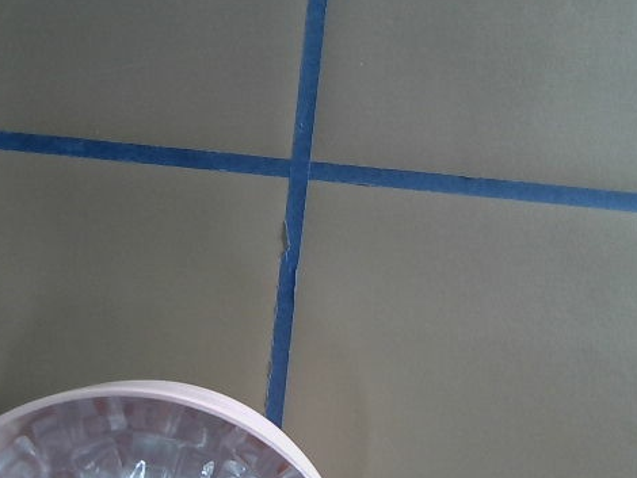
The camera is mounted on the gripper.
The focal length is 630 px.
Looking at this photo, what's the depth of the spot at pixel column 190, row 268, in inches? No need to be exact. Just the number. 13
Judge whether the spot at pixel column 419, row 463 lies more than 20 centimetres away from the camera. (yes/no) yes
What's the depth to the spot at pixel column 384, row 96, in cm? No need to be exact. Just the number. 33
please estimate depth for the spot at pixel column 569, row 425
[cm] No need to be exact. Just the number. 34
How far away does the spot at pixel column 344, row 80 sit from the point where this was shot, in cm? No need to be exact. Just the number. 33
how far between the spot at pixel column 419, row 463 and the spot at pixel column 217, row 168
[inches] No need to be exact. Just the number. 8
